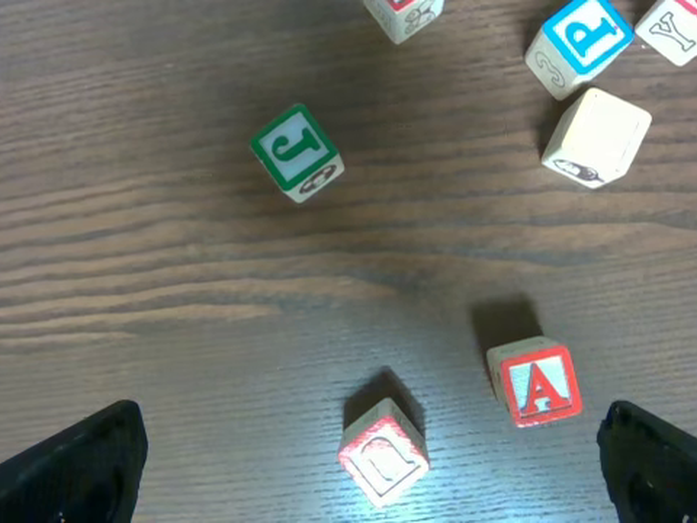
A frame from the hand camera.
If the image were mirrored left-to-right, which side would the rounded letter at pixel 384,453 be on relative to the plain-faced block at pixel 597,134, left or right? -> Right
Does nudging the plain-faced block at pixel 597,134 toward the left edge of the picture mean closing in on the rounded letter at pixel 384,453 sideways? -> Yes
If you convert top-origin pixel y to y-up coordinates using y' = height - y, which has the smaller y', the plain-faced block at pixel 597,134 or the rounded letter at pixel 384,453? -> The rounded letter
